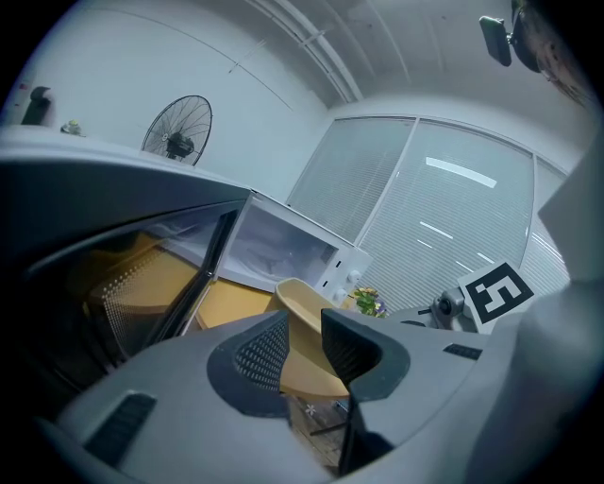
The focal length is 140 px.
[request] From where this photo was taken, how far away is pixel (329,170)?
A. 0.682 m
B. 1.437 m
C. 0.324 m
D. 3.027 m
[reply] B
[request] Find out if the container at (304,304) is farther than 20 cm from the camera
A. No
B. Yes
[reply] B
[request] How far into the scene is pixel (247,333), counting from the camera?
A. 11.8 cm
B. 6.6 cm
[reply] B
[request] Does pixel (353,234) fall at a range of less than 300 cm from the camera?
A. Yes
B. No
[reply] A
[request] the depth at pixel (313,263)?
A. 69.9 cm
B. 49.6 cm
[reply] B
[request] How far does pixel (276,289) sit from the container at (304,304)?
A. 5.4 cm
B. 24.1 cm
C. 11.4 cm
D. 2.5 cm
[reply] C
